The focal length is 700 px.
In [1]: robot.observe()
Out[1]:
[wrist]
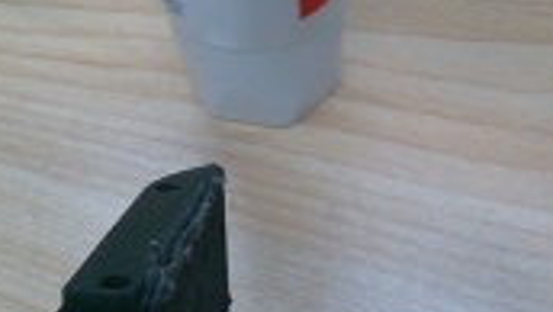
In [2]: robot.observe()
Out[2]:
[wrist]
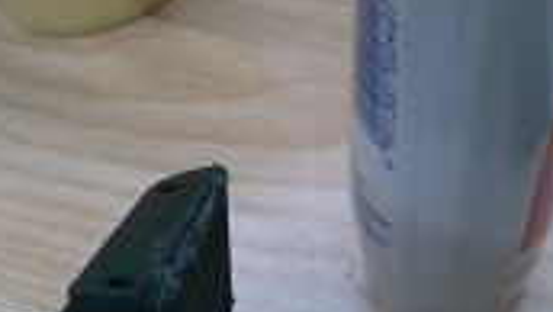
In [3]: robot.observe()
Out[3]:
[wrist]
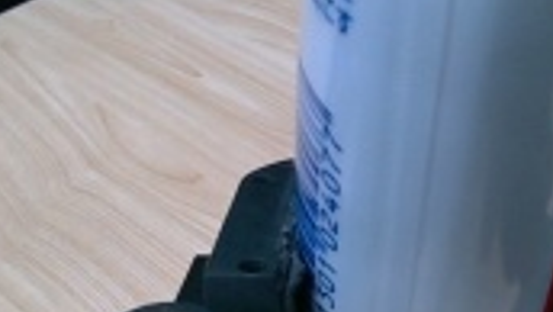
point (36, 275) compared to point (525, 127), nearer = point (525, 127)
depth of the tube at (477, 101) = 2 inches
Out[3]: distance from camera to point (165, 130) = 16 inches
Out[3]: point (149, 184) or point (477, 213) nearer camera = point (477, 213)
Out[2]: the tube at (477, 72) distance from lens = 3 inches
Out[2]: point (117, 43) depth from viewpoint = 9 inches
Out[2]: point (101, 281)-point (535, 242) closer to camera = point (101, 281)
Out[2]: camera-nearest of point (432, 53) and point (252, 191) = point (432, 53)
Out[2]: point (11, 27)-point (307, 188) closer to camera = point (307, 188)
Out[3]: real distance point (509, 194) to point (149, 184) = 13 inches
